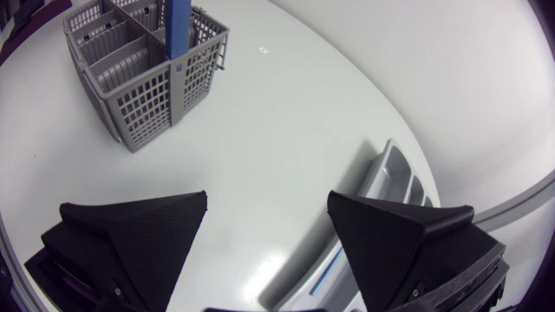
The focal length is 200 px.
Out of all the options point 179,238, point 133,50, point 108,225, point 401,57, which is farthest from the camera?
point 401,57

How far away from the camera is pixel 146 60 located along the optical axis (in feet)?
0.56

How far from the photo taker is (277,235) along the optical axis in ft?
0.76

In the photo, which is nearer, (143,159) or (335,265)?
(143,159)

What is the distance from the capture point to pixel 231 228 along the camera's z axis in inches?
8.48

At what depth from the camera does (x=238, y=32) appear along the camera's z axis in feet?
1.26

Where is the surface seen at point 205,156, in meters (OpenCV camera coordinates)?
(-0.081, 0.013, 0.241)

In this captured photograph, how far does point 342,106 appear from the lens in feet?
1.32

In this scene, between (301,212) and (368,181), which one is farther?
(368,181)

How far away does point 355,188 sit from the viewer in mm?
315

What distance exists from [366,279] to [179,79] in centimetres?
21.0

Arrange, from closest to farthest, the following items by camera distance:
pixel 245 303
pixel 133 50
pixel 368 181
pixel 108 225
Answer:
pixel 108 225 → pixel 133 50 → pixel 245 303 → pixel 368 181

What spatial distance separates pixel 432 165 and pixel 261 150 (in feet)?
2.30

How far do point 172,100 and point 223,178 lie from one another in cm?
11.2

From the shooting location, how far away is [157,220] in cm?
6.2

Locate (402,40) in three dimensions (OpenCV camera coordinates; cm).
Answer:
(37.9, -30.1, 40.6)

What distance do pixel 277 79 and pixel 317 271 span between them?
1.049 ft

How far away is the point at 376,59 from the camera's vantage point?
496 millimetres

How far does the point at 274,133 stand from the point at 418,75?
1.634ft

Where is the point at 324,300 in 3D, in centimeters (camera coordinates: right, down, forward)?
(7.8, 21.8, 20.7)

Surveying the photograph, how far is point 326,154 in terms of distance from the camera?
0.32 meters

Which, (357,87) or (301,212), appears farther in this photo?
(357,87)

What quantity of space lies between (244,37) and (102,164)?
360 mm
